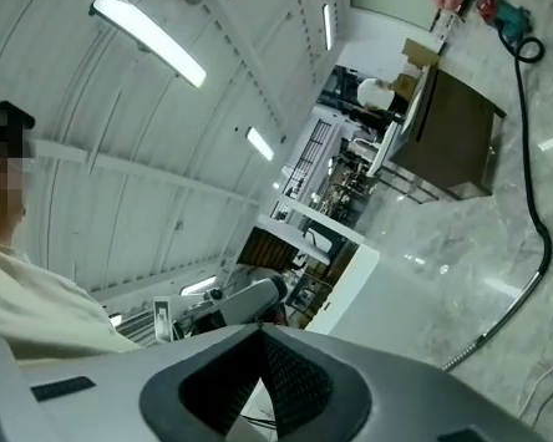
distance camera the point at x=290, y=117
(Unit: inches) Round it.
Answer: 173 in
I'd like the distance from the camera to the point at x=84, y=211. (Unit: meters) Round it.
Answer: 1.35 m
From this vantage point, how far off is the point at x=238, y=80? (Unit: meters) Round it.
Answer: 2.40 m
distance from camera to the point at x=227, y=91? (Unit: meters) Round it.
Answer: 2.33 m
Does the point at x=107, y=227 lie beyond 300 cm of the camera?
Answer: No
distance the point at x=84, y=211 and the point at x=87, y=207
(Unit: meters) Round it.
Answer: 0.05 m
